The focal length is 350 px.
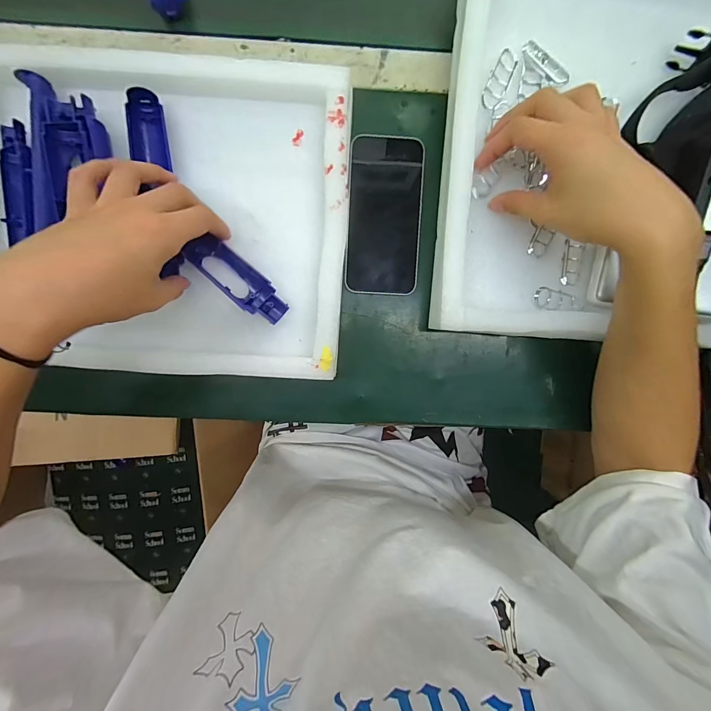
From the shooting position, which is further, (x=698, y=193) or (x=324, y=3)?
(x=324, y=3)

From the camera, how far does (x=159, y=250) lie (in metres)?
0.259

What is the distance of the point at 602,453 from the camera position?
353 mm

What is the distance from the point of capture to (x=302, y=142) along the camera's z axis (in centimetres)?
34.7

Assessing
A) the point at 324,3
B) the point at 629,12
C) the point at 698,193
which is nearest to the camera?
the point at 698,193

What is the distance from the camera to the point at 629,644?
23.7cm

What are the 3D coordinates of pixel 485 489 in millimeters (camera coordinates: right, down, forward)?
(217, 223, 584)

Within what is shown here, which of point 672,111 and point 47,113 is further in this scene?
point 672,111

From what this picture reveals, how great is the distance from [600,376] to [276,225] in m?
0.350

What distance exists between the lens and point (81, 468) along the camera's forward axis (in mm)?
765

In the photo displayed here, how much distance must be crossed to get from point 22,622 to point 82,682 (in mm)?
54

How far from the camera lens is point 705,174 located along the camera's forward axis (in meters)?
0.295

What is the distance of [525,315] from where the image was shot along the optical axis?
357 mm

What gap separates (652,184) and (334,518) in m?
0.408

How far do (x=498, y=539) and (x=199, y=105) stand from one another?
1.717 ft

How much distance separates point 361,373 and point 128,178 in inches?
10.38

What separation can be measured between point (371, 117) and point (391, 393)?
29.0 centimetres

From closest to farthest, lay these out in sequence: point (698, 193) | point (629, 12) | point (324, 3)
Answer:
point (698, 193)
point (629, 12)
point (324, 3)

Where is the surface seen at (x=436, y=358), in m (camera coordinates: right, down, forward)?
(0.088, 0.003, 0.384)

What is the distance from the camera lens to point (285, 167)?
1.154ft

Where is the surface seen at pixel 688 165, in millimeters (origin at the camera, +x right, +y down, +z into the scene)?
(287, -164, 303)

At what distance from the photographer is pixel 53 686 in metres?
0.210

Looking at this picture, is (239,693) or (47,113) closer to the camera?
(239,693)
